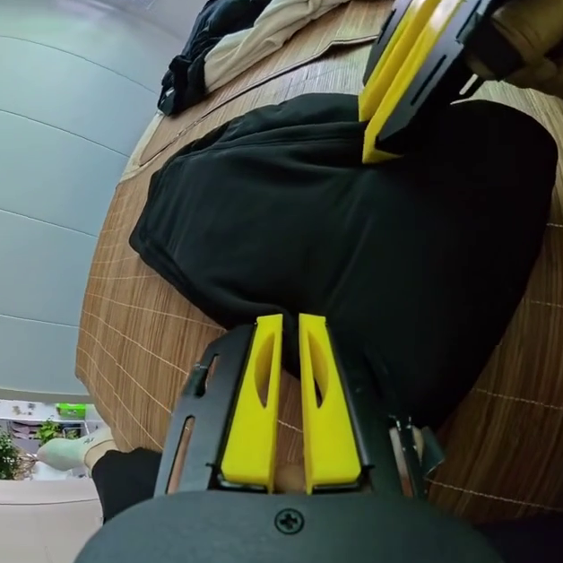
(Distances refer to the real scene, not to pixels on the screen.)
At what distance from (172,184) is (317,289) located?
0.29m

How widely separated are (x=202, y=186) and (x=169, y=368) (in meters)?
0.25

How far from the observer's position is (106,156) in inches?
51.98

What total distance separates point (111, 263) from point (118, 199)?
11.46 inches

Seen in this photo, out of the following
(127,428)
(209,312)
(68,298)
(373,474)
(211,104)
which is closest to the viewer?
(373,474)

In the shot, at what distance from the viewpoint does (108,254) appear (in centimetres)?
75.8

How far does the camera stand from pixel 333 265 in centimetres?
16.7

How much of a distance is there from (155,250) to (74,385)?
155.0cm

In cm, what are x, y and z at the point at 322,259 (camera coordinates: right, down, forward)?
(2.8, -1.5, 17.2)

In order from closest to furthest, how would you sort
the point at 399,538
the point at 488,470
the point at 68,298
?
1. the point at 399,538
2. the point at 488,470
3. the point at 68,298

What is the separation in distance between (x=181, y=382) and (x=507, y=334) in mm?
352

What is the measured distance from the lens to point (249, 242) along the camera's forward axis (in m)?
0.21

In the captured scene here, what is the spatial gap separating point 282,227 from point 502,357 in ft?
0.59

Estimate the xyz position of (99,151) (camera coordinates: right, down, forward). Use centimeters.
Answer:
(-114.6, -88.0, 128.5)

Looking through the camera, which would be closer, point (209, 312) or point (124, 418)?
point (209, 312)

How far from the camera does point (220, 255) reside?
9.28 inches

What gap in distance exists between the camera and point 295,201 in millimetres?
195

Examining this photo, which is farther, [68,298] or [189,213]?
[68,298]

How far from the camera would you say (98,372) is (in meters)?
0.59

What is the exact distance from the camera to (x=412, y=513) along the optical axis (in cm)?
3.6

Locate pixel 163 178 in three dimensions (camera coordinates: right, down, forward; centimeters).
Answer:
(-19.2, -17.4, 38.0)

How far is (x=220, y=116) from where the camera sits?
1.529 ft

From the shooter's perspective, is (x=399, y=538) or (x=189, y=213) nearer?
(x=399, y=538)
